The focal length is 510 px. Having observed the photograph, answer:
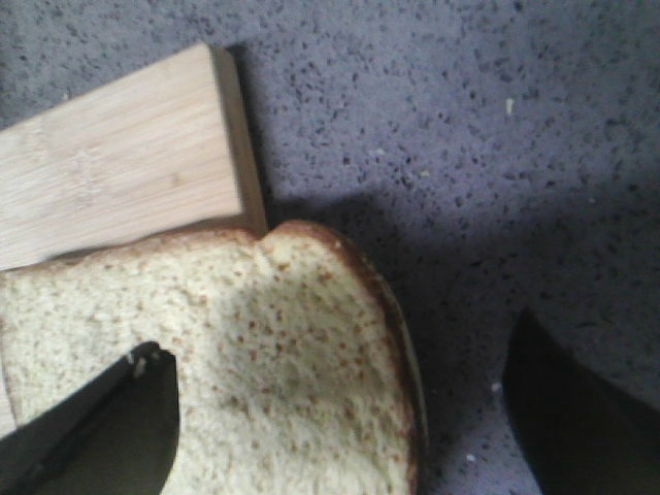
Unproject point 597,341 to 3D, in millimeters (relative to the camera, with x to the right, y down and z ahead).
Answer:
(74, 29, 140)

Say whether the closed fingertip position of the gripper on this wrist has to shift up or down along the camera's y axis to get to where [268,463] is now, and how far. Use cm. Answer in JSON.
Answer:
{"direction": "down", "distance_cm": 3.1}

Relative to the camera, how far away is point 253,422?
5.60 inches

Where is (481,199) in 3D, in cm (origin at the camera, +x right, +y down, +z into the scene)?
(4.6, -1.1, 15.2)

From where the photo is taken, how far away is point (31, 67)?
220 millimetres

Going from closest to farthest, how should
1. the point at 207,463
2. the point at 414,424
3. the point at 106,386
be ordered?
the point at 106,386
the point at 414,424
the point at 207,463

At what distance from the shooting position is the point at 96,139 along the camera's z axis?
0.19 meters

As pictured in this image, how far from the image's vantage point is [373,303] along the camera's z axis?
131 millimetres

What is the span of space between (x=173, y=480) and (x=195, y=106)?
0.384 feet

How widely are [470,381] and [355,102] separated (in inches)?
3.73

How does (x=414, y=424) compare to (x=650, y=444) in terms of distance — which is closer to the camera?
(x=650, y=444)

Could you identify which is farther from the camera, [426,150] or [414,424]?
[426,150]

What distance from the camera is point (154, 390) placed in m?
0.11

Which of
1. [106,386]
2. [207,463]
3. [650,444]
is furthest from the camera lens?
[207,463]

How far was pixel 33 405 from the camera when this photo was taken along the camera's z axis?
0.18 meters

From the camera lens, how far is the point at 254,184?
0.17 meters

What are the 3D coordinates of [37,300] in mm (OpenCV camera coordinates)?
(-99, 22, 176)

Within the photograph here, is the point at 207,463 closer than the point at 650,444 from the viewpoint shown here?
No

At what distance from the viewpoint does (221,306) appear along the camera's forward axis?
5.76 inches

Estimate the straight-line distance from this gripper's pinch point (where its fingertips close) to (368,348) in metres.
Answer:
0.02

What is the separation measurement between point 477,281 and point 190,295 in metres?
0.09

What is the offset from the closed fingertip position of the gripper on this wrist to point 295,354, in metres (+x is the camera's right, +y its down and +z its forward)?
(-0.011, 0.000, 0.021)

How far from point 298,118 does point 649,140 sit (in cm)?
10.4

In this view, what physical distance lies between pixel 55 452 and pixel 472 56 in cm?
14.3

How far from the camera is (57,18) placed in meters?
0.21

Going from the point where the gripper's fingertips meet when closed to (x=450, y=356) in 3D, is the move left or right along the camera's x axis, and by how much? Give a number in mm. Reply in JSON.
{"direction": "right", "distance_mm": 35}
